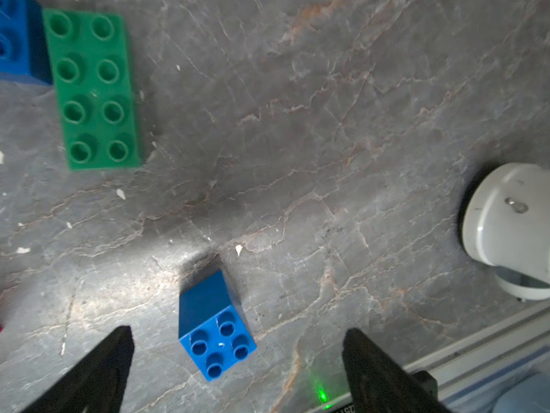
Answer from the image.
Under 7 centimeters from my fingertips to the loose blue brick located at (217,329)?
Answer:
Yes.
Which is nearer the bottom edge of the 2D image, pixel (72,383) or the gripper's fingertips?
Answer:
Pixel (72,383) is closer to the bottom edge than the gripper's fingertips.
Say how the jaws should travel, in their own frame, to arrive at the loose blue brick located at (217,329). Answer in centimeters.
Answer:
Move the gripper 1.4 centimeters to the left, 2.4 centimeters down and 2.2 centimeters forward.
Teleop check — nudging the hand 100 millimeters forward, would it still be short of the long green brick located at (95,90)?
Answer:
No.
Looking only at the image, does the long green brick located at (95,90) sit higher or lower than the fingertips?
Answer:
The long green brick located at (95,90) is higher in the image.
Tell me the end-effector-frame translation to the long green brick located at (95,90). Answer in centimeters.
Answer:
Using the gripper's own axes, the move from the fingertips to the long green brick located at (95,90) is 6.8 centimeters to the left, 8.2 centimeters up and 5.7 centimeters forward.
